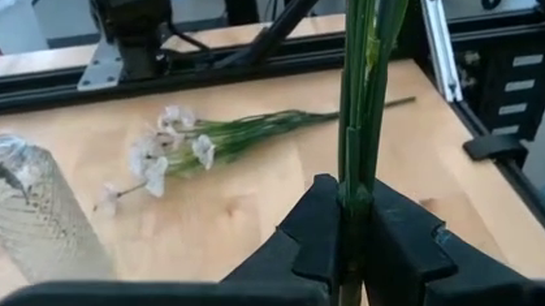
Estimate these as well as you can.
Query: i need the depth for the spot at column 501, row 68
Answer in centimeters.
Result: 58.0 centimeters
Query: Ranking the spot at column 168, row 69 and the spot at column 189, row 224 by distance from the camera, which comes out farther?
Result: the spot at column 168, row 69
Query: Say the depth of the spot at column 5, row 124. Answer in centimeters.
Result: 55.2 centimeters
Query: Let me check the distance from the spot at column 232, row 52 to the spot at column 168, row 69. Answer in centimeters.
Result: 9.0 centimeters
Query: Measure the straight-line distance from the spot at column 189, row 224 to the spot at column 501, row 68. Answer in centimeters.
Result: 48.6 centimeters
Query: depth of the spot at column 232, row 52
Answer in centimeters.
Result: 59.3 centimeters
